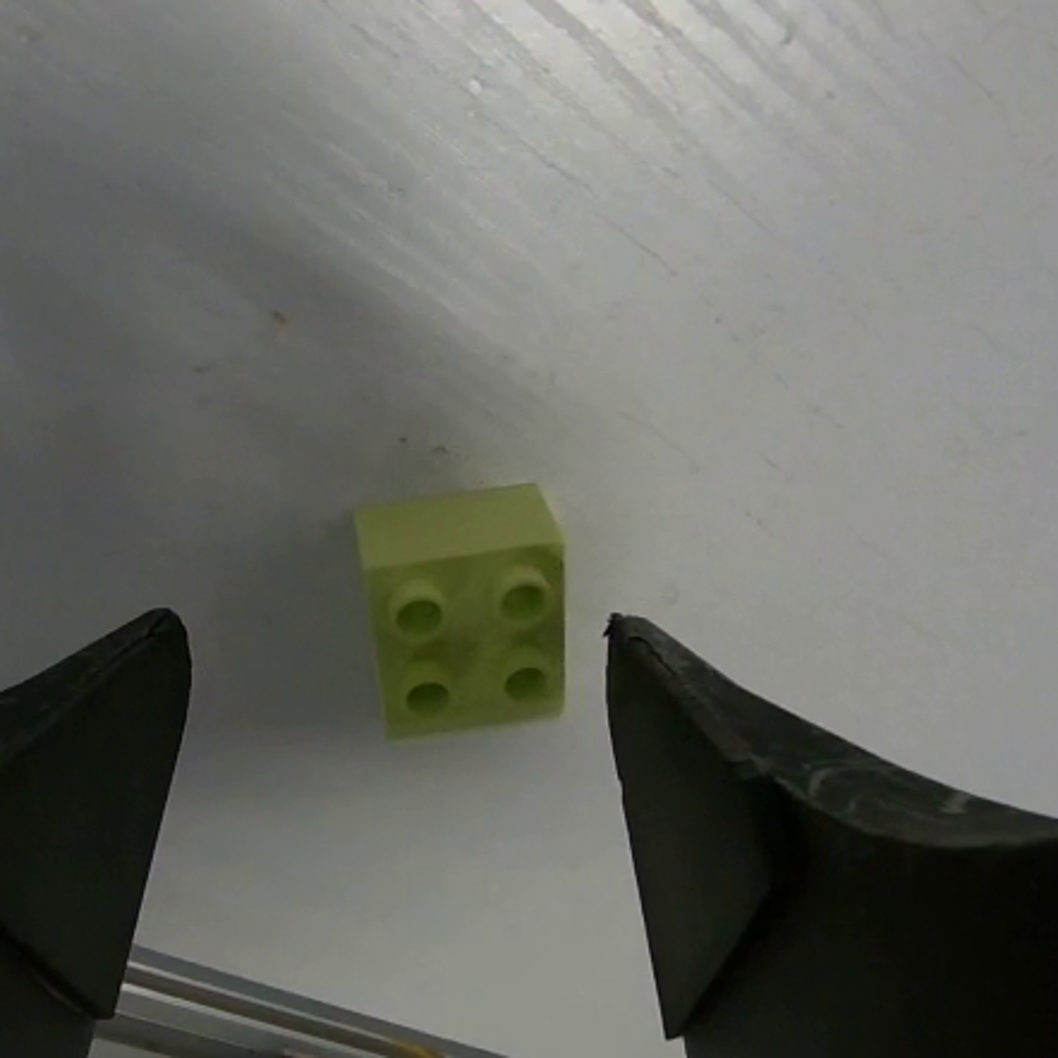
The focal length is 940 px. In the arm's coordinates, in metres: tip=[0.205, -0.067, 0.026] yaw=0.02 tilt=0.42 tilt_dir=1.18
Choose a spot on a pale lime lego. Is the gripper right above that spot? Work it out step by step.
Pale lime lego: pixel (463, 568)
Where the gripper would land: (393, 636)
Gap right in the picture ≈ 0.011 m
Gap up in the picture ≈ 0.013 m
Picture right, in the arm's axes = (cos(yaw), sin(yaw)) = (cos(0.02), sin(0.02)) = (1.000, 0.020)
Picture up, in the arm's axes = (-sin(yaw), cos(yaw)) = (-0.020, 1.000)
Move = gap right · picture right + gap up · picture up = 0.011 · (1.000, 0.020) + 0.013 · (-0.020, 1.000) = (0.011, 0.013) m
Goal = tip + move = (0.205, -0.067) + (0.011, 0.013) = (0.216, -0.054) m
Distance to move = √(0.011² + 0.013²) = 0.017 m
Lined up (within 0.02 m)? 0.017 < 0.02, so yes
